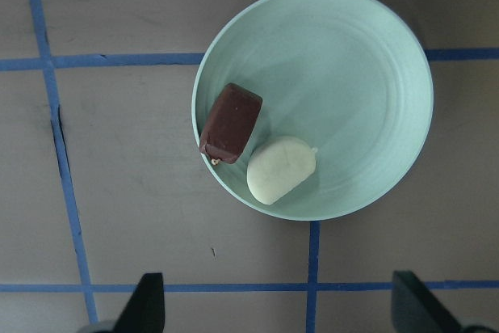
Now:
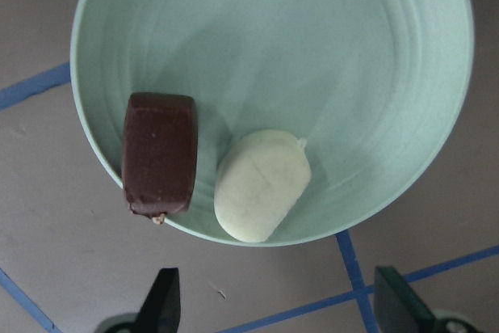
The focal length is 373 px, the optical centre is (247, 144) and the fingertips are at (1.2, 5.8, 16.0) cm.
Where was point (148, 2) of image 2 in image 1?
[257, 37]
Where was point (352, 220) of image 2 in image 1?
[327, 215]
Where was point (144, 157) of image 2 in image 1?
[226, 118]
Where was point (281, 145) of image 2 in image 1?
[303, 145]
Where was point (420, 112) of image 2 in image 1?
[389, 159]
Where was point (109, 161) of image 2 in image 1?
[196, 118]
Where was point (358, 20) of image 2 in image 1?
[370, 91]
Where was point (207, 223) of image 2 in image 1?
[234, 184]
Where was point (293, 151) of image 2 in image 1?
[309, 150]
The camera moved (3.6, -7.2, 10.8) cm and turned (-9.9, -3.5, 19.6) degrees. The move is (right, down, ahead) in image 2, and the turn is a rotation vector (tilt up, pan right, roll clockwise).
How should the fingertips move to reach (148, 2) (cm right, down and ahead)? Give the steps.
Match in image 1: (257, 37)
Lens distortion: small
Corrected for the turn = (257, 37) rotated by (9.9, 3.5, -19.6) degrees = (230, -37)
Shift in x = 230 − 148 = 82 px
Pixels from centre = 230 − 247 = -17 px
Depth = (focal length × move right − pixels from centre × move ahead) ÷ shift = (373 × 3.6 − (-17) × 10.8) ÷ 82 = (1342.8 − (-183.6)) ÷ 82 = 1526.4 ÷ 82 = 18.6 cm
Right of the camera = (x − centre x) × depth ÷ focal length = (148 − 247) × 18.6 ÷ 373 = -4.9 cm
Down from the camera = (y − centre y) × depth ÷ focal length = (2 − 144) × 18.6 ÷ 373 = -7.1 cm
From the fingertips = (right, down, depth) − fingertips = (-4.9, -7.1, 18.6) − (1.2, 5.8, 16.0) = (-6.1, -12.9, 2.6) cm
Would the fingertips close on that exact spot? no
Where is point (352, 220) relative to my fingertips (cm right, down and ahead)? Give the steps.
Match in image 1: (327, 215)
Lens distortion: small
Corrected for the turn = (327, 215) rotated by (9.9, 3.5, -19.6) degrees = (358, 117)
Shift in y = 117 − 220 = -103 px
Pixels from centre = 117 − 144 = -27 px
Depth = (focal length × move down − pixels from centre × move ahead) ÷ shift = (373 × (-7.2) − (-27) × 10.8) ÷ (-103) = (-2685.6 − (-291.6)) ÷ (-103) = -2394 ÷ (-103) = 23.2 cm
Right of the camera = (x − centre x) × depth ÷ focal length = (352 − 247) × 23.2 ÷ 373 = 6.5 cm
Down from the camera = (y − centre y) × depth ÷ focal length = (220 − 144) × 23.2 ÷ 373 = 4.7 cm
From the fingertips = (right, down, depth) − fingertips = (6.5, 4.7, 23.2) − (1.2, 5.8, 16.0) = (5.3, -1.1, 7.2) cm
Would the fingertips close on that exact spot? no
